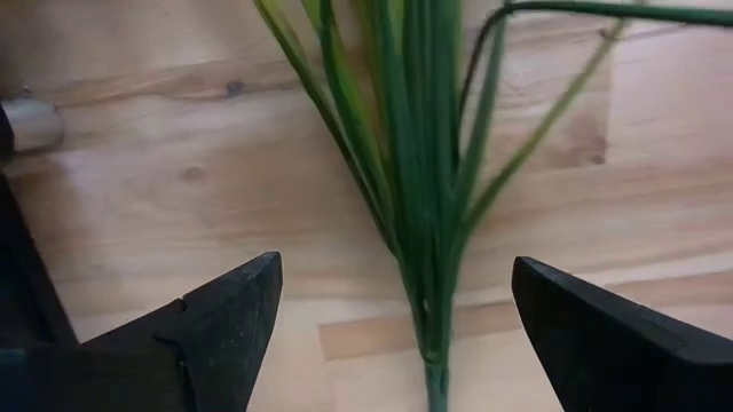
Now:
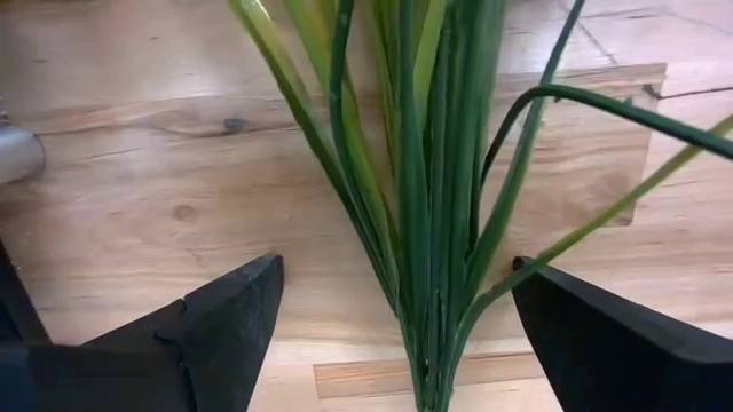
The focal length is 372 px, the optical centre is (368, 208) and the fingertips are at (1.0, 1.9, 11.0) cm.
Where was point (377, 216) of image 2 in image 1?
[372, 160]
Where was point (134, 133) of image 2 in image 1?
[145, 100]
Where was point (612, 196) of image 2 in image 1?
[582, 136]
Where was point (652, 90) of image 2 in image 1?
[606, 34]
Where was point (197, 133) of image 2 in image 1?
[202, 97]
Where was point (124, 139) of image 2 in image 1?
[135, 106]
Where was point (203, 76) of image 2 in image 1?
[208, 43]
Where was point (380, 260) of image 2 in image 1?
[377, 205]
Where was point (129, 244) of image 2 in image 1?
[142, 209]
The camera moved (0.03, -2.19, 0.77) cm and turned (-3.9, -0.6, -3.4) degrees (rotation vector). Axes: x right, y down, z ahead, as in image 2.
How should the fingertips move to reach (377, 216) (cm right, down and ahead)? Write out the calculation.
In image 1: (372, 160)
Lens distortion: small
With the camera's turn undone = (372, 160) rotated by (3.9, 0.6, 3.4) degrees = (380, 134)
Parallax in y = 134 - 216 = -82 px
Pixels from centre = 134 - 208 = -74 px
Depth = (focal length × move down - pixels from centre × move ahead) / parallax = (372 × (-2.19) - (-74) × 0.77) / (-82) = (-814.68 - (-56.98)) / (-82) = -757.7 / (-82) = 9.2 cm
Right of the camera = (x - centre x) × depth / focal length = (377 - 368) × 9.2 / 372 = 0.2 cm
Down from the camera = (y - centre y) × depth / focal length = (216 - 208) × 9.2 / 372 = 0.2 cm
From the fingertips = (right, down, depth) - fingertips = (0.2, 0.2, 9.2) - (1.0, 1.9, 11.0) = (-0.8, -1.7, -1.8) cm
Between the fingers? no
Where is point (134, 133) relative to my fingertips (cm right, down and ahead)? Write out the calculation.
In image 1: (145, 100)
Lens distortion: small
With the camera's turn undone = (145, 100) rotated by (3.9, 0.6, 3.4) degrees = (153, 59)
Parallax in y = 59 - 133 = -74 px
Pixels from centre = 59 - 208 = -149 px
Depth = (focal length × move down - pixels from centre × move ahead) / parallax = (372 × (-2.19) - (-149) × 0.77) / (-74) = (-814.68 - (-114.73)) / (-74) = -699.95 / (-74) = 9.5 cm
Right of the camera = (x - centre x) × depth / focal length = (134 - 368) × 9.5 / 372 = -6.0 cm
Down from the camera = (y - centre y) × depth / focal length = (133 - 208) × 9.5 / 372 = -1.9 cm
From the fingertips = (right, down, depth) - fingertips = (-6.0, -1.9, 9.5) - (1.0, 1.9, 11.0) = (-7.0, -3.8, -1.5) cm
Between the fingers? no
